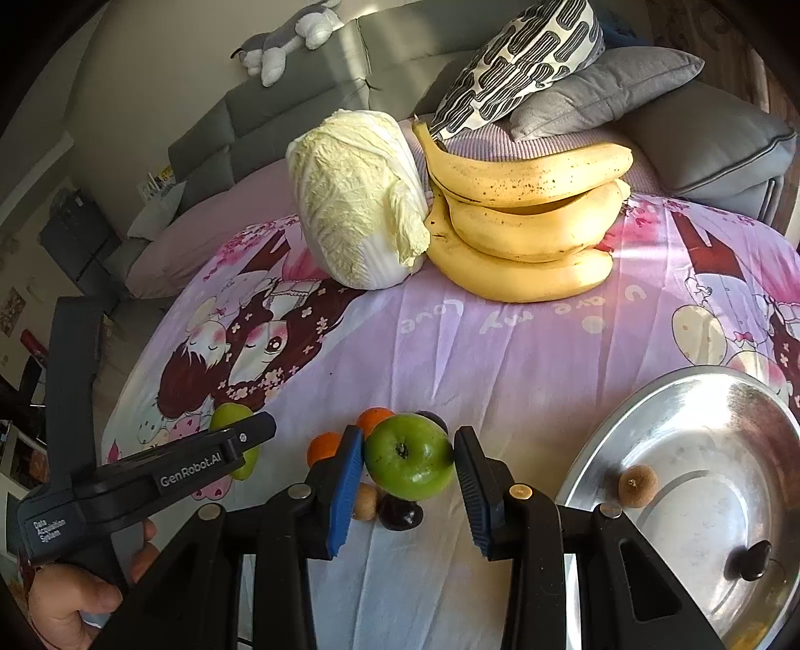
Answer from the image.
If the green apple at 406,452 were turned to face the brown fruit at 637,488, would it be facing to the left or right in the photo?
[A] right
[B] left
Answer:
A
If you guide a person sharing the camera's view toward the brown fruit at 637,488 by clock directions, with 12 straight ahead, is it closer to 3 o'clock or 9 o'clock?
[A] 9 o'clock
[B] 3 o'clock
Answer:
B
Using a depth slice that isolates whichever of the dark cherry at 395,513 and the green apple is nearer, would the slice contain the green apple?
[A] yes
[B] no
Answer:
A
A robot ignoring depth compares the image sizes of the green apple and the dark cherry at 395,513. Would it overestimate or underestimate the true size of the green apple relative to the dark cherry at 395,513?
[A] underestimate
[B] overestimate
Answer:
B
